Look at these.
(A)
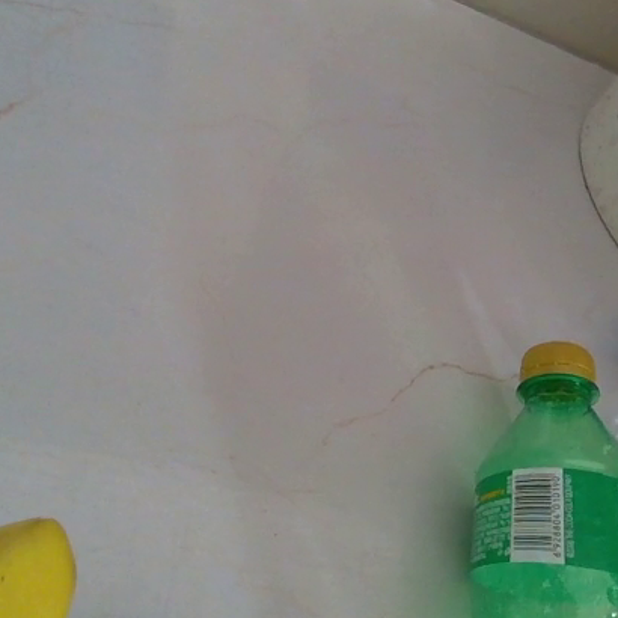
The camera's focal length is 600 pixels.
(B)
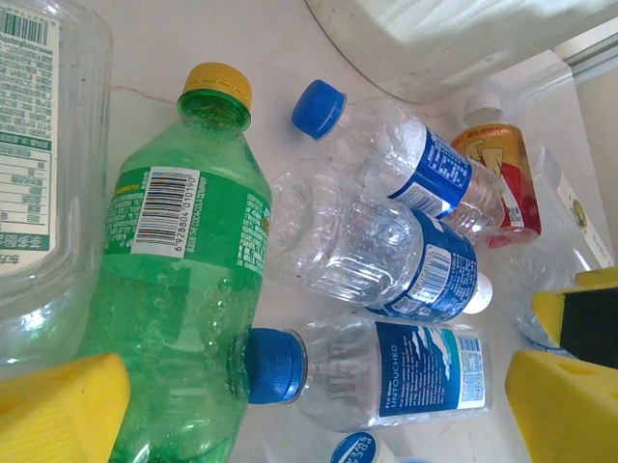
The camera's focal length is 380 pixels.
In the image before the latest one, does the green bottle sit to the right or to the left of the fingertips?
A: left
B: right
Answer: B
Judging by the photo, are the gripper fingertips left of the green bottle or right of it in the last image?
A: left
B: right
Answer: B
